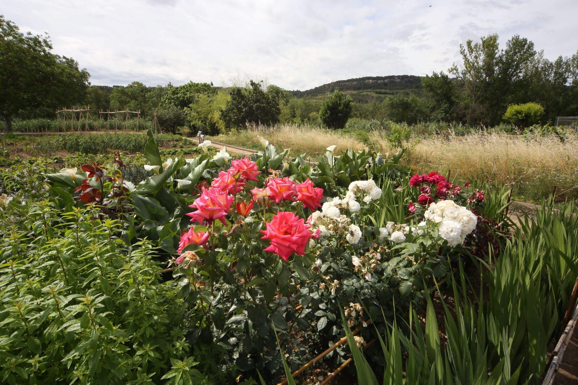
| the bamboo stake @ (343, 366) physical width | 1.5 cm. |
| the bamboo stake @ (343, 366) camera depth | 105.2 cm. |
